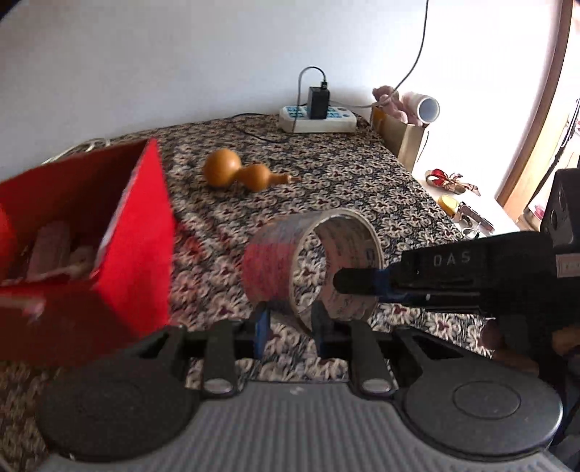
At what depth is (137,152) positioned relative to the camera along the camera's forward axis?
0.236 metres

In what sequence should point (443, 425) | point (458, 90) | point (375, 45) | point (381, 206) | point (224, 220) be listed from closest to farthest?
point (443, 425) → point (224, 220) → point (381, 206) → point (375, 45) → point (458, 90)

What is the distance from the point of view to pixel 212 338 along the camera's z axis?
0.272 feet

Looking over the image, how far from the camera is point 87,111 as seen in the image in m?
0.453

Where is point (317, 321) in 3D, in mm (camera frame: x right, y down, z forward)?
(8, 34, 111)

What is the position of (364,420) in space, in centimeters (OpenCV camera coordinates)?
(1.4, 3.9, 4.8)

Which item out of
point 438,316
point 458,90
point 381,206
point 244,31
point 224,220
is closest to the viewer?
point 438,316

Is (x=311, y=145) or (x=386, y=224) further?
(x=311, y=145)

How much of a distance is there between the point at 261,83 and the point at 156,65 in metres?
0.260

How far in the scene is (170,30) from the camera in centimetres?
40.6

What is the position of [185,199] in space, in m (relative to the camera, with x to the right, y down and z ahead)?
(-0.162, -0.060, 0.358)

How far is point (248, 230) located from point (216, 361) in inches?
10.39

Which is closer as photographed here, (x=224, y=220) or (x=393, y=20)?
(x=224, y=220)

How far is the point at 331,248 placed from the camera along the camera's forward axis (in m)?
0.193

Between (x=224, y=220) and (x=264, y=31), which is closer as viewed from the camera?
(x=224, y=220)

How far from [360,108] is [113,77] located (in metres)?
0.635

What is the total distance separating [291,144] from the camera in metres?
0.495

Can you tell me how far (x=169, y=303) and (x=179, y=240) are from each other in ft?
0.296

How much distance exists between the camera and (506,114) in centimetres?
75.3

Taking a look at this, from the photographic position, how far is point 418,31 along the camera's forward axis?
0.510 meters

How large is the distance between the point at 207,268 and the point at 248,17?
545 mm

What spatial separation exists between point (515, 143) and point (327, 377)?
4.262ft

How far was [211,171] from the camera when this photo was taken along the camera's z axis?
1.162ft
